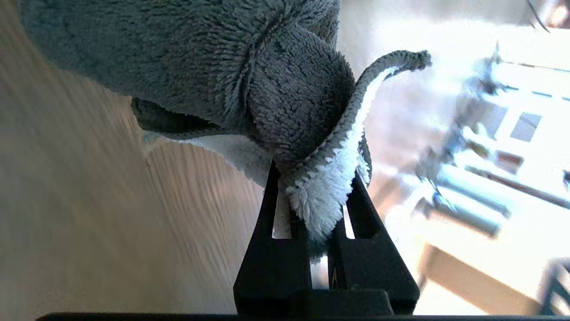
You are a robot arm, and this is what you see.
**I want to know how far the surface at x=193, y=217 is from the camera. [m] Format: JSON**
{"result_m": 0.332}

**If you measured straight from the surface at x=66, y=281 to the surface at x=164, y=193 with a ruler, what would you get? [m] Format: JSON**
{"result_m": 0.107}

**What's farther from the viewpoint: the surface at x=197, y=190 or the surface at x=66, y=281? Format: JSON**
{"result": "surface at x=197, y=190"}

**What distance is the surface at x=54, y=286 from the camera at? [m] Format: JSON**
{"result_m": 0.242}

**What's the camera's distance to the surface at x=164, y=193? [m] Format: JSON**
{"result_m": 0.292}

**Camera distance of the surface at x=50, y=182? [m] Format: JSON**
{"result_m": 0.209}

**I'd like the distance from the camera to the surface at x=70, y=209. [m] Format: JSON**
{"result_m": 0.228}

